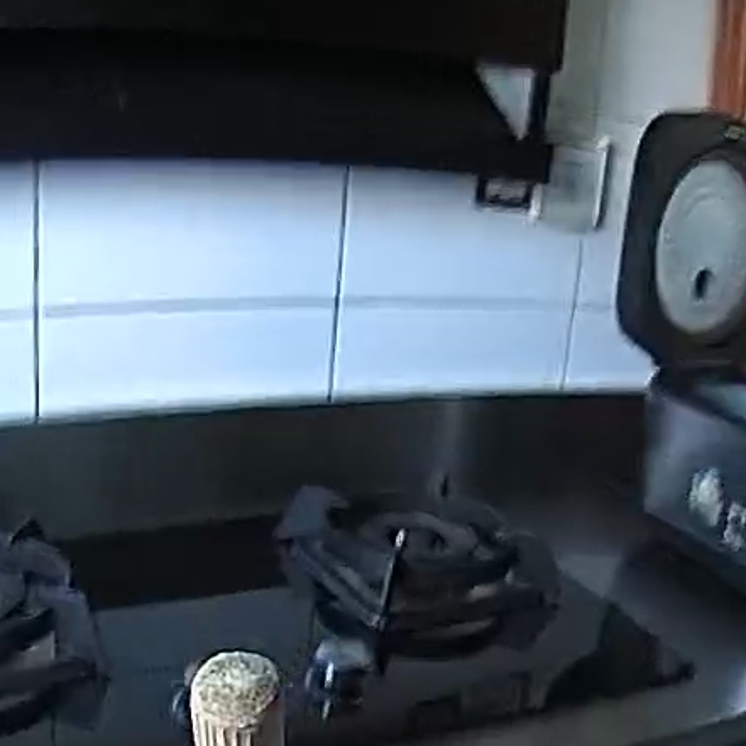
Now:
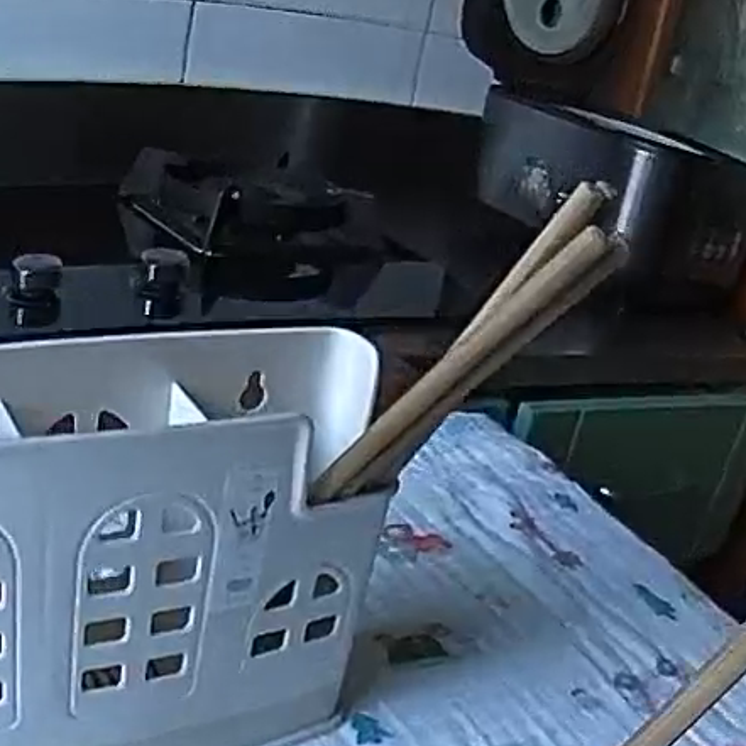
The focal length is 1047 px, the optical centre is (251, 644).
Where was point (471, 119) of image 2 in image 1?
[627, 406]
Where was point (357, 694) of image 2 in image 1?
out of view
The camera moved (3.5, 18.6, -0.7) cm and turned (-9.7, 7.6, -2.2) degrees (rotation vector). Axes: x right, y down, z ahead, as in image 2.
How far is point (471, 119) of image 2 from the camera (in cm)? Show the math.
Match in image 1: (627, 406)
Lens distortion: too large to triangulate
Depth by eye: about 125.8 cm
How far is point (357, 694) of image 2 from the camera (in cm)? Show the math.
Match in image 1: out of view, so can't triangulate
Depth by eye: about 42.9 cm
